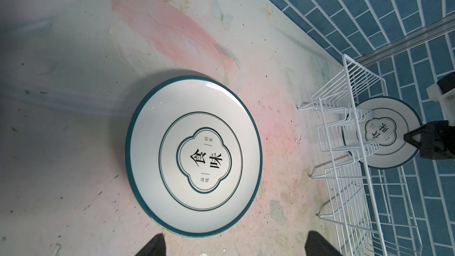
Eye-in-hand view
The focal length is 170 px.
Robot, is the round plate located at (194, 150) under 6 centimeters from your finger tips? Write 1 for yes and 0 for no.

0

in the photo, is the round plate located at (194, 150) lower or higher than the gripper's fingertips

higher

